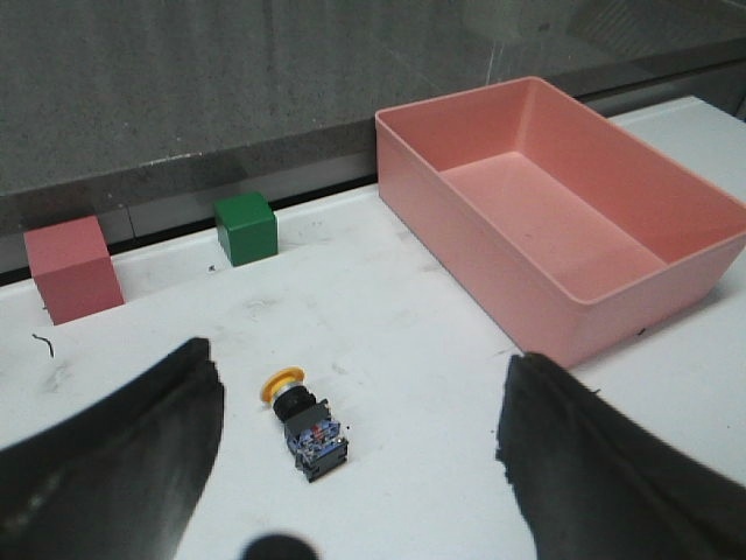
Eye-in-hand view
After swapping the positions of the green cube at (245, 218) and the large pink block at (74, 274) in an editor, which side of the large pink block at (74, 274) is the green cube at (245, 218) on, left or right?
left
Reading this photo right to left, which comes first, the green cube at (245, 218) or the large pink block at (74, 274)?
the green cube
